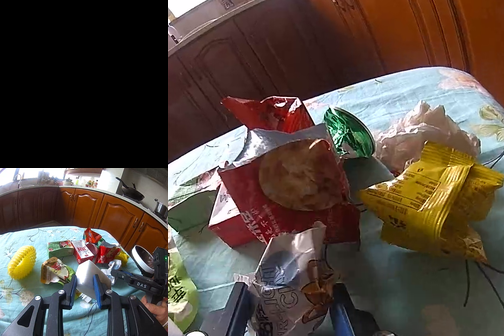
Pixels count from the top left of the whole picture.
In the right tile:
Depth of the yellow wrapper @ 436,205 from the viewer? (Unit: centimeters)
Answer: 9.6
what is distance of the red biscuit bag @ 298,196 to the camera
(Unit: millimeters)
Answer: 129
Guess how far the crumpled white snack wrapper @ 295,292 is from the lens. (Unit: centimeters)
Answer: 9.3
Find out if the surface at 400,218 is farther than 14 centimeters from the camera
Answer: no
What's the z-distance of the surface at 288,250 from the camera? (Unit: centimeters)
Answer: 10.7
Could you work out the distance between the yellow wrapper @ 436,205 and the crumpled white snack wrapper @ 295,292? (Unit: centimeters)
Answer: 6.7
